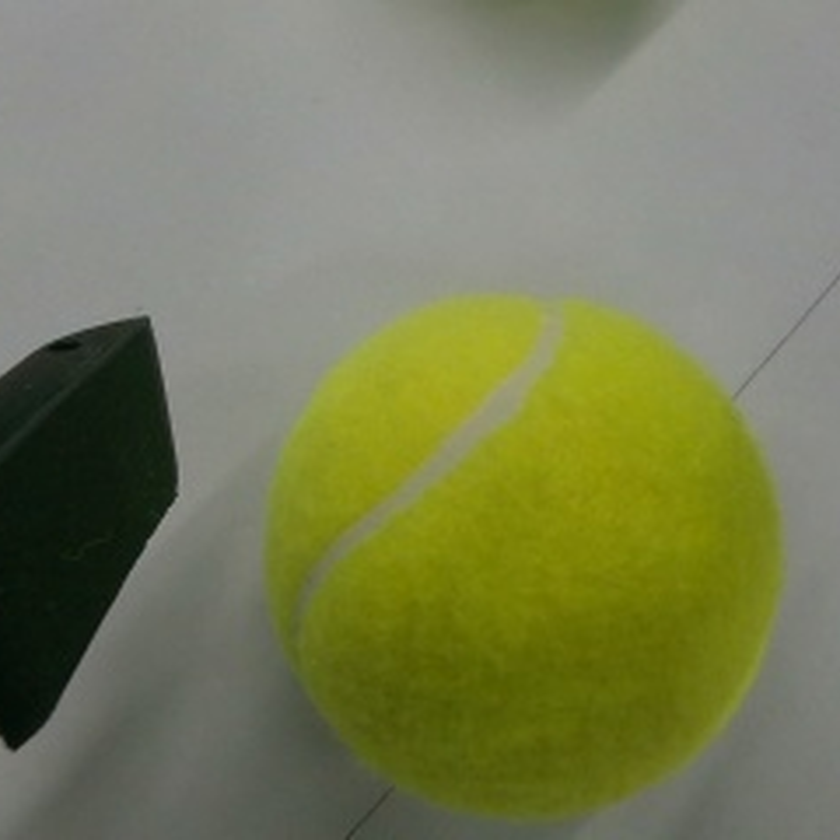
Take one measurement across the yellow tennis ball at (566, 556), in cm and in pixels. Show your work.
Actual size: about 5.9 cm
Opposite edges: (267, 556), (782, 556)
Size in the image = 782 - 267 = 515 px
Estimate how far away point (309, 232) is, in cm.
14.2
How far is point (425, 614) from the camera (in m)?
0.072
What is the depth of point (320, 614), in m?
0.078
